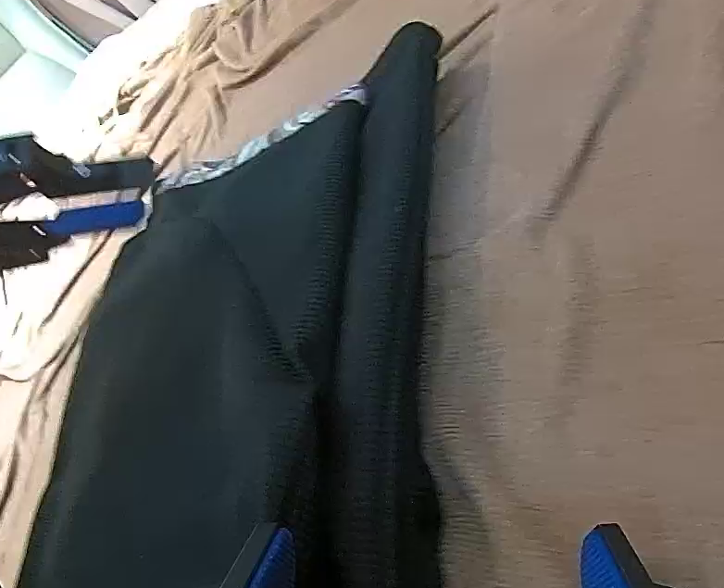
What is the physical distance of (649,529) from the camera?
13.3 centimetres

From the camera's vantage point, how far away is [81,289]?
566 millimetres

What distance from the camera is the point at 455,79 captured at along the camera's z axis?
323 millimetres

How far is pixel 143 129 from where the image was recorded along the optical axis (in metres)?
0.768

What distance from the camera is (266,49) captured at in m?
0.589

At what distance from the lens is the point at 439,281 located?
0.239m

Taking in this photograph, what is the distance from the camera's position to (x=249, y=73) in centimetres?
57.7
